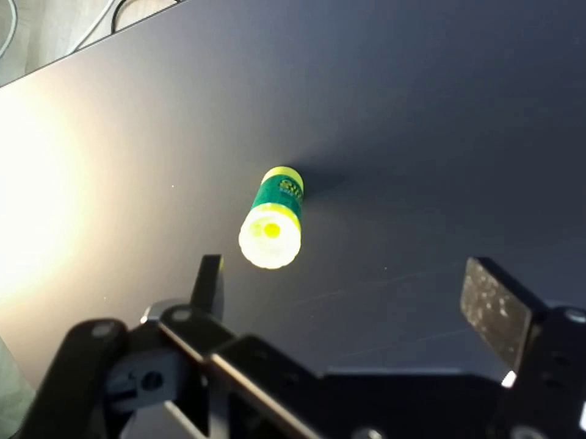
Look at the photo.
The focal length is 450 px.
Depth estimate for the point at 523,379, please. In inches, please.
Approximately 3.5 in.
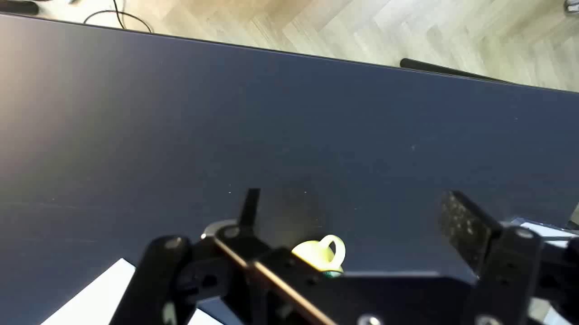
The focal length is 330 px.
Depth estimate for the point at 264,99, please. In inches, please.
Approximately 18.2 in.
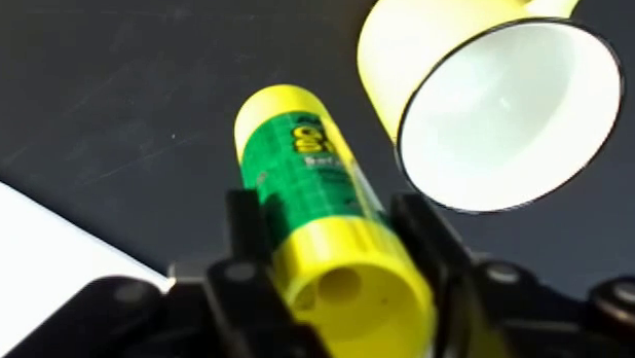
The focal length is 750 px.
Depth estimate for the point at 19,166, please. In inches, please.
Approximately 15.3 in.
